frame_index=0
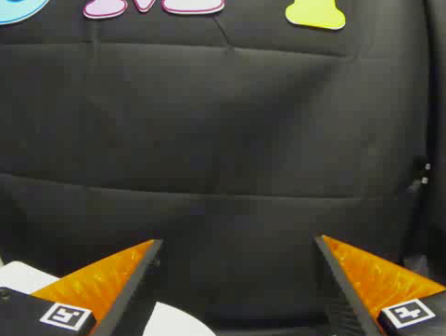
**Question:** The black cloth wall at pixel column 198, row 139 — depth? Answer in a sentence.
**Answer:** From the lens, the black cloth wall at pixel column 198, row 139 is about 66.7 cm away.

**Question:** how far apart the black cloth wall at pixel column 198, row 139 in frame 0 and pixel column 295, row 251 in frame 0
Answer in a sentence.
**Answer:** Measured point to point, the black cloth wall at pixel column 198, row 139 in frame 0 and pixel column 295, row 251 in frame 0 are 38.8 cm apart.

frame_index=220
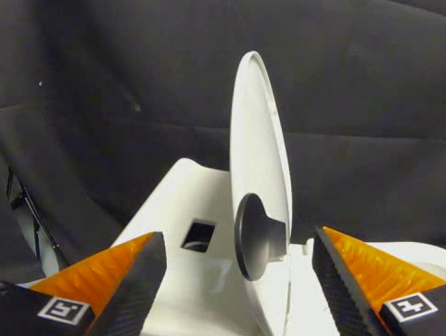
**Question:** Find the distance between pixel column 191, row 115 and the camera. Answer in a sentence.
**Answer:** The z-distance from the camera to pixel column 191, row 115 is 70.1 cm.

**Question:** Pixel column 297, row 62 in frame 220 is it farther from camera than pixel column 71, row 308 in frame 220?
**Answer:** yep

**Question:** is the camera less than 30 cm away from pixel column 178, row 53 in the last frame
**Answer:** nope

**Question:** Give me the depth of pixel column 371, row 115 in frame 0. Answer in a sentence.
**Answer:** In camera coordinates, pixel column 371, row 115 in frame 0 has a depth of 67.1 cm.

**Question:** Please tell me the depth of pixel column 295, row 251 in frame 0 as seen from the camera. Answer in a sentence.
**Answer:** Pixel column 295, row 251 in frame 0 has a depth from the camera of 71.5 cm.

